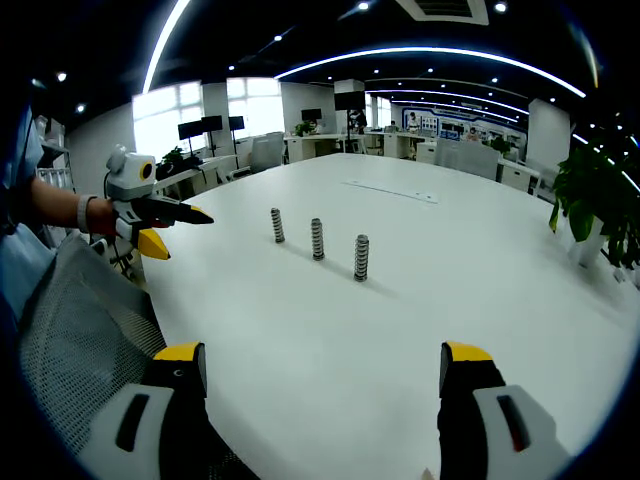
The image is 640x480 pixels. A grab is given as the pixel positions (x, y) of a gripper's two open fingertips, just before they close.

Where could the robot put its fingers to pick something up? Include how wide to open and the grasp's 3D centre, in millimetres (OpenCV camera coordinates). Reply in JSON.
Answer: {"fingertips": [[347, 259], [375, 260]], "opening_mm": 34, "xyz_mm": [44, 17, 246]}

